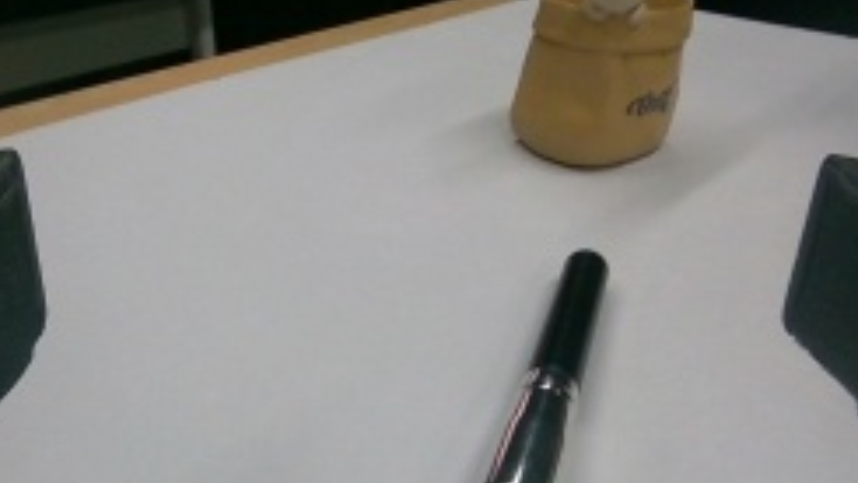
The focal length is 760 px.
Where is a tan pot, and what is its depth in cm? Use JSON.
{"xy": [600, 75], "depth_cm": 36.0}
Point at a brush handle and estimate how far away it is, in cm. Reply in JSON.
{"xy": [534, 442], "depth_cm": 19.8}
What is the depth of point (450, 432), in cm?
22.6
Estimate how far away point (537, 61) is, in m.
0.380
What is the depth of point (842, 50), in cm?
57.6
